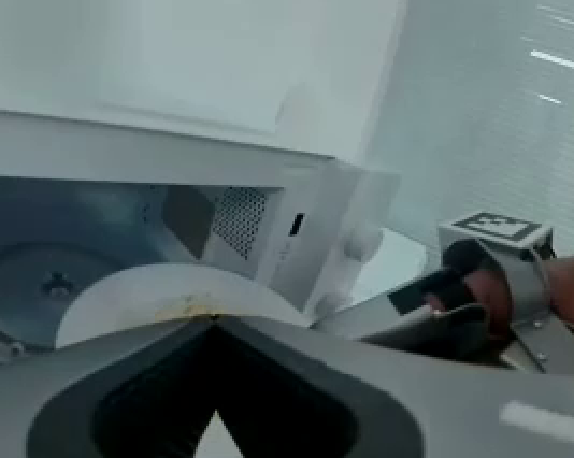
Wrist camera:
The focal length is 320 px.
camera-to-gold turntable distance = Not visible
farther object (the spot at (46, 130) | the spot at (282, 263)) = The spot at (282, 263)
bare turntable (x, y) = (26, 289)
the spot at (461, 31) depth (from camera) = 91 cm
